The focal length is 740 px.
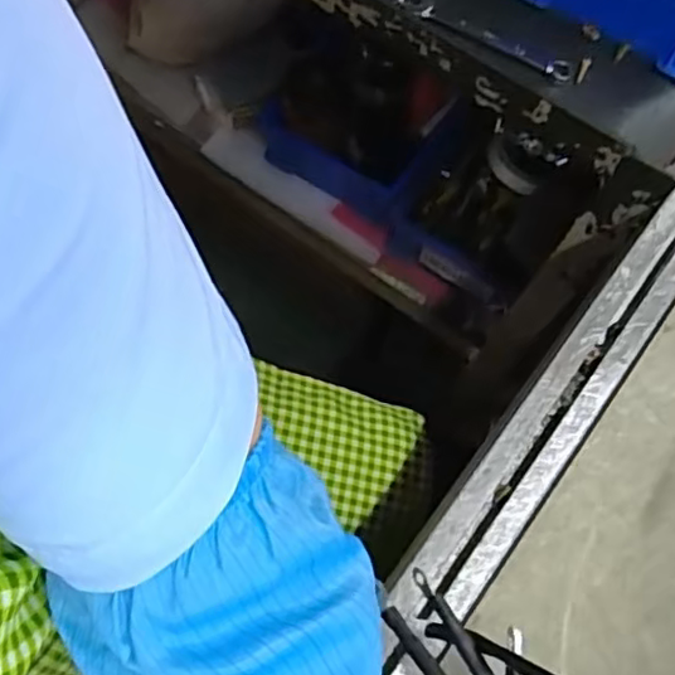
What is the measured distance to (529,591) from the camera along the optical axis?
0.415 metres

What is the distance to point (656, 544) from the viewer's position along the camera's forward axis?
1.400ft

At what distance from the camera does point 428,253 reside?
0.903 meters

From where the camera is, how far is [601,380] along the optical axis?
1.513 ft

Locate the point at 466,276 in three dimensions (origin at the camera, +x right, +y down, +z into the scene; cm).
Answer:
(15.4, -7.2, 90.9)

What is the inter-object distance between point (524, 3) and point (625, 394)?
0.982 feet

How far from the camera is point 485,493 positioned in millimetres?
434

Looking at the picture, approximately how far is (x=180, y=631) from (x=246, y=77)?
0.833 metres

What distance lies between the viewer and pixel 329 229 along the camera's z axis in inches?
37.37

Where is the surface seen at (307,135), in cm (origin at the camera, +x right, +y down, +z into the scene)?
(-3.9, -24.6, 91.1)

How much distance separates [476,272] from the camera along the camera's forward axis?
87.1 centimetres

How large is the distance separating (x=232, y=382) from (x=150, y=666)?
0.088m

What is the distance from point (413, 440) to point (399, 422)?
0.056ft

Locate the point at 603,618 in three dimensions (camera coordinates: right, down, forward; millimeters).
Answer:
(146, 156, 412)

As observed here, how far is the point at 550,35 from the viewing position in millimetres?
552

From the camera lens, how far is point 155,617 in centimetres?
21.6

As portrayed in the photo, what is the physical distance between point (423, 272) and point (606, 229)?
0.371 meters
